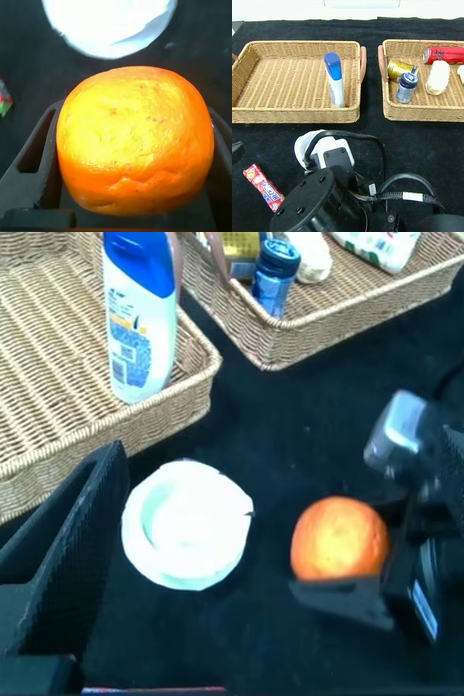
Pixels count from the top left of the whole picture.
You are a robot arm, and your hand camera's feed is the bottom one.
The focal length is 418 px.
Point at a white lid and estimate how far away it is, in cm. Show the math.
Location: (186, 521)
Endpoints: (165, 586), (206, 464)
Size in pixels = √((206 − 165)² + (586 − 464)²) = 129 px
Real size ≈ 10.4 cm
Depth = focal length × real size / size in pixels = 418 × 10.4 / 129 = 33.7 cm
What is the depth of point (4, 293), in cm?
43.8
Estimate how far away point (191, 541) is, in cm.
33.4
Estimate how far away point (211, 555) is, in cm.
32.5
